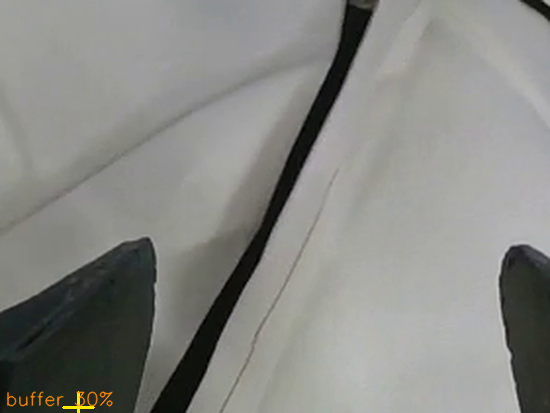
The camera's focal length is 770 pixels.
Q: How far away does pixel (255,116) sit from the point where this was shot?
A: 9.4 inches.
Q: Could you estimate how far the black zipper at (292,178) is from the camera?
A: 9.5 inches.
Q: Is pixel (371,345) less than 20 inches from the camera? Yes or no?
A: Yes.
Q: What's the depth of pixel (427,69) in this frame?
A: 10.0 inches.
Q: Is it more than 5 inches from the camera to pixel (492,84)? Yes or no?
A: Yes.
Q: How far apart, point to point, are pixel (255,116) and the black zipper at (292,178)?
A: 0.9 inches.
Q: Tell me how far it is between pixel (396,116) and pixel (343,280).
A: 2.3 inches.
